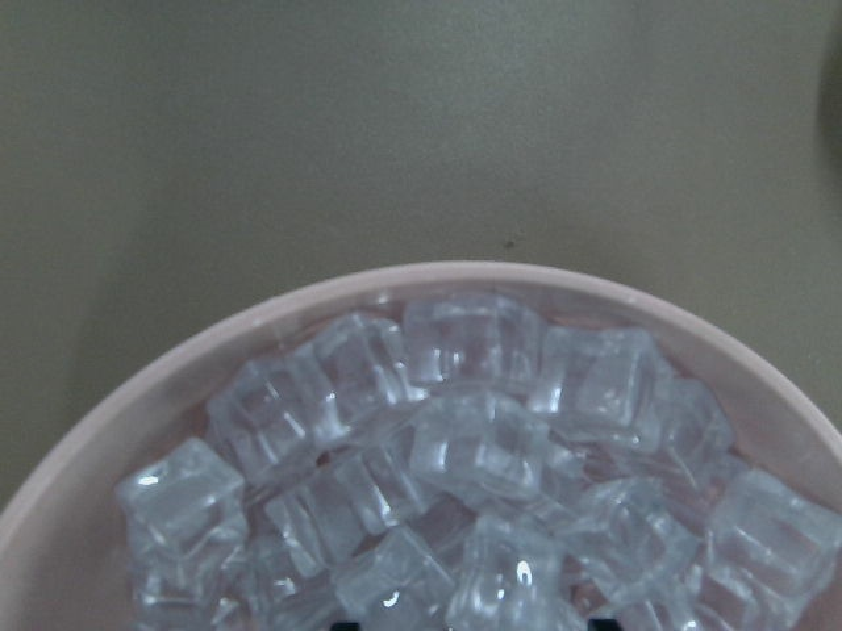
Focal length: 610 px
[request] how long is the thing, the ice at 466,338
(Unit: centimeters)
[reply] Approx. 3.7 cm
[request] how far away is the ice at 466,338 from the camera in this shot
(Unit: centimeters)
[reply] Approx. 16.5 cm
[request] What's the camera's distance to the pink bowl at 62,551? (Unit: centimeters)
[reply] Approx. 19.5 cm
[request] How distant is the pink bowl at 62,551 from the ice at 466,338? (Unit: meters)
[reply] Approx. 0.148 m
